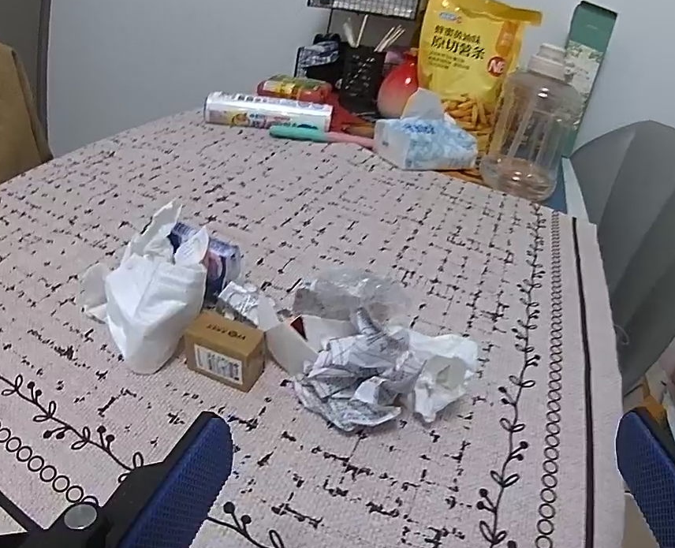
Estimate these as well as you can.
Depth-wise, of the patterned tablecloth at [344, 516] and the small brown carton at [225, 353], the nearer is the patterned tablecloth.
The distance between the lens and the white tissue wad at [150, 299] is 0.278 metres.
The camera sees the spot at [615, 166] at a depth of 0.909 metres.
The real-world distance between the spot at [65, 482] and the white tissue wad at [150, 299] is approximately 0.119 metres.
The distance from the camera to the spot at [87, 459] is 0.231 metres.
